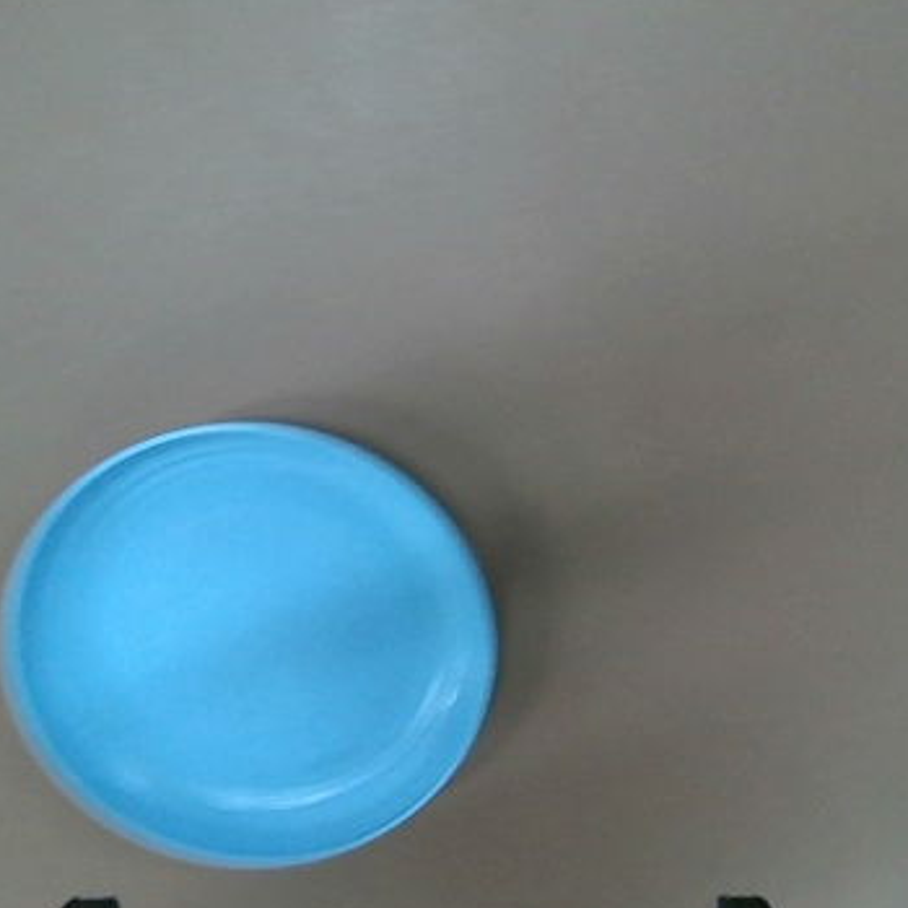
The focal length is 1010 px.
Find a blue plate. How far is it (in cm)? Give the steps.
Pixel: (250, 618)
Opposite edges: (1, 644), (494, 644)
Size in the image = 494 − 1 = 493 px
Actual size ≈ 20.0 cm
Depth = focal length × actual size / size in the image = 1010 × 20.0 / 493 = 41.0 cm
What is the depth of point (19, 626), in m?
0.40
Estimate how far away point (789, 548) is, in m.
0.44
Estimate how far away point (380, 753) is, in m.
0.44
